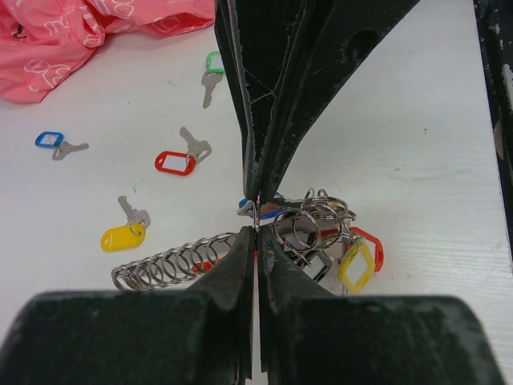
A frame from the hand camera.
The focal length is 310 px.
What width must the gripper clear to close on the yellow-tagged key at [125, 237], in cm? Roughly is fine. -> ~2 centimeters.
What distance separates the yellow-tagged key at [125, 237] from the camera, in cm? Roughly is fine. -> ~28 centimeters.
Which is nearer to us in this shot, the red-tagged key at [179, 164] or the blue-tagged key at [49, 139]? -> The red-tagged key.
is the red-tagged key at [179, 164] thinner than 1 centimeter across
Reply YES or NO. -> NO.
